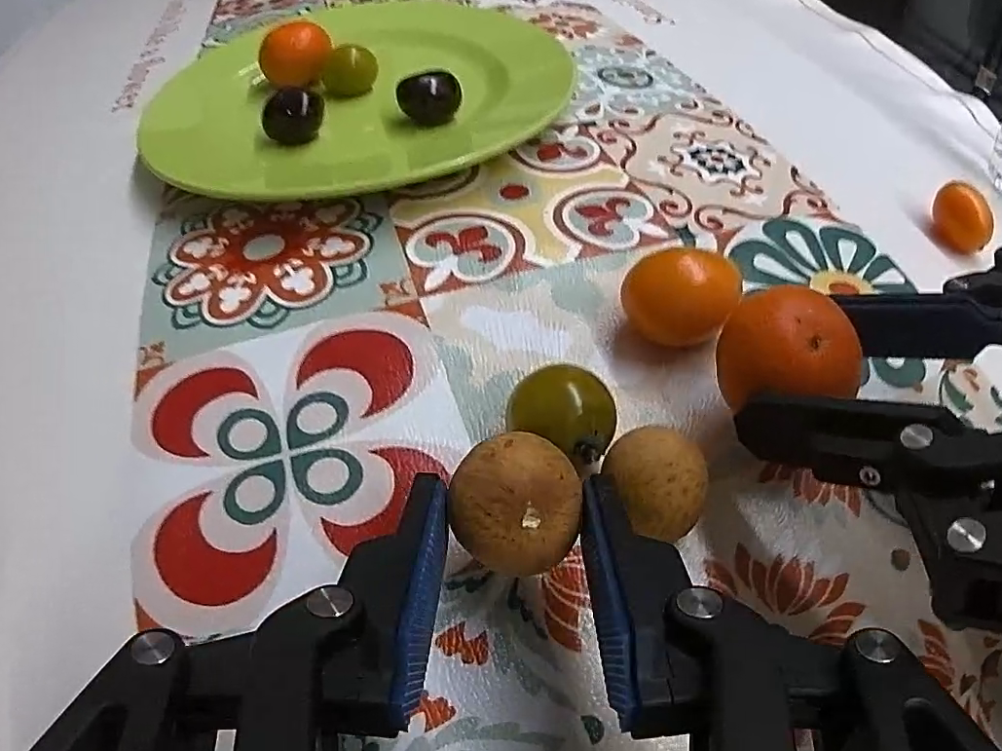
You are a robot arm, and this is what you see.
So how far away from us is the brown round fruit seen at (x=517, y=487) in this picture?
10.7 cm
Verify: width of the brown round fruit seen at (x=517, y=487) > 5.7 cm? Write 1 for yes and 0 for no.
0
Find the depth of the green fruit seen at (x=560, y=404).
13.9 cm
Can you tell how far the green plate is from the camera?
24.0 cm
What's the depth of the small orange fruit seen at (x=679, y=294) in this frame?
16.3 cm
